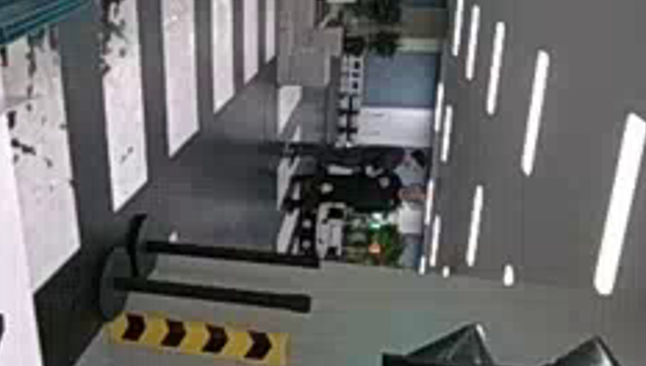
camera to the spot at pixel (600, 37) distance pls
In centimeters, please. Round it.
472 centimeters
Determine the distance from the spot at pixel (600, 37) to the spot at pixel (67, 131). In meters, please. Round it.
4.04 meters
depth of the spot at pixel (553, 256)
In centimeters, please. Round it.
549 centimeters
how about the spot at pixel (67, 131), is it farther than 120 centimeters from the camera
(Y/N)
Y
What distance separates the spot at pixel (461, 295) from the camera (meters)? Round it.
3.08 meters
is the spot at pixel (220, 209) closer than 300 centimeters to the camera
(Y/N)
N
